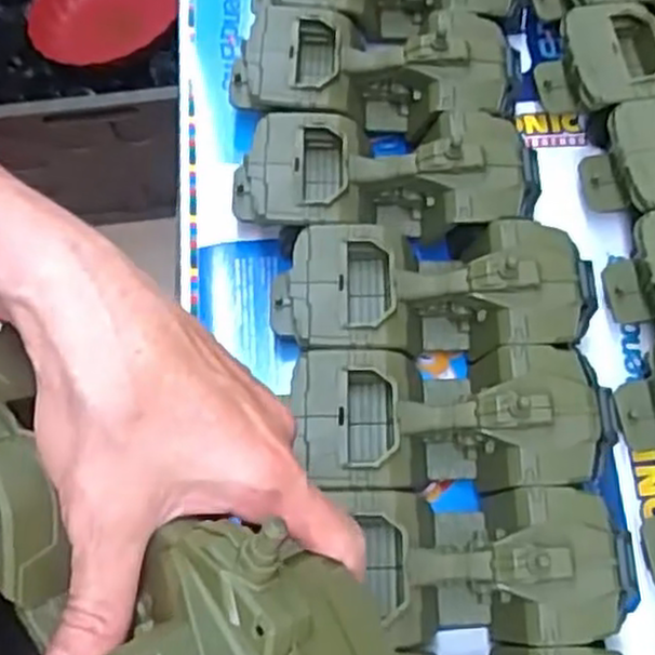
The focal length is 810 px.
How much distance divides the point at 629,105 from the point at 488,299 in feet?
0.55

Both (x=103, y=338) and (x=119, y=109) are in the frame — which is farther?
(x=119, y=109)

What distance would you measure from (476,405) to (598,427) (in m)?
0.07

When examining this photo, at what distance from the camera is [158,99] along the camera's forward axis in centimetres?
102.8

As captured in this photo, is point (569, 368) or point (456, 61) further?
point (456, 61)

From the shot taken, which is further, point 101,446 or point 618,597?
point 618,597

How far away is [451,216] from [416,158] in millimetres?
42

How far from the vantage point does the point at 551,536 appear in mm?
422

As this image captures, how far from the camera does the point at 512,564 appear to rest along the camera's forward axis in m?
0.41

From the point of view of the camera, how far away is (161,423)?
235mm

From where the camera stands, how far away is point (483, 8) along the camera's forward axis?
0.54 meters

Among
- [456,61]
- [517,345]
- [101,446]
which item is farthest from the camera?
[456,61]

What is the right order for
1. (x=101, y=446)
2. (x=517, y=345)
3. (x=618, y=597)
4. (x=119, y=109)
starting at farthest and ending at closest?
(x=119, y=109)
(x=517, y=345)
(x=618, y=597)
(x=101, y=446)

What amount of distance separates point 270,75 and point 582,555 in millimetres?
345

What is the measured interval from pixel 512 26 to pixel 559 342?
0.24 meters

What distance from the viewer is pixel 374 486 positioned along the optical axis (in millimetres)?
443

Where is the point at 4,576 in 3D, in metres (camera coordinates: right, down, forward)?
(-0.096, 0.074, 0.251)

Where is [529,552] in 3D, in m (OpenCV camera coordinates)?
(0.103, 0.114, 0.413)

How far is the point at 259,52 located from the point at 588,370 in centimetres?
29.0

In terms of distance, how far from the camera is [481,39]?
0.53 metres

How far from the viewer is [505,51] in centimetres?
52.5

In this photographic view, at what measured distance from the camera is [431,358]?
0.53 meters

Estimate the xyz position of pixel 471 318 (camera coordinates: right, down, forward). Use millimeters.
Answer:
(90, -6, 501)
